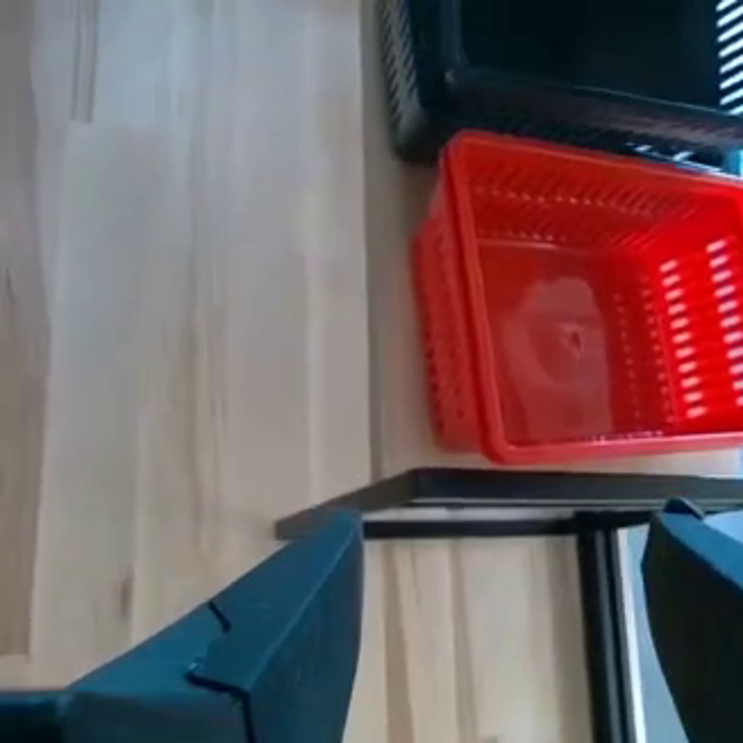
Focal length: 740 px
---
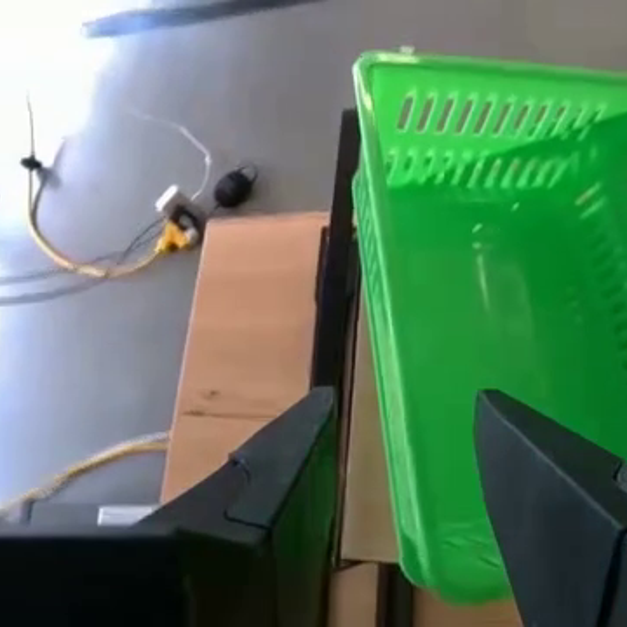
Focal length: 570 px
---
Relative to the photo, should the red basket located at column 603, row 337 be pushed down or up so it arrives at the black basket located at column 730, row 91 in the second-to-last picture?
up
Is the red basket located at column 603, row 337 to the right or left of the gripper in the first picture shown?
right
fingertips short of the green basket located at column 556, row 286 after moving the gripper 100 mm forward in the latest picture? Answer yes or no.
Yes
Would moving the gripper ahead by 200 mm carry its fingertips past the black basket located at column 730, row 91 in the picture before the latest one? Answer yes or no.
No
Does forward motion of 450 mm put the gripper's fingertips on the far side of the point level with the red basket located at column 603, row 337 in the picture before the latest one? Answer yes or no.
Yes
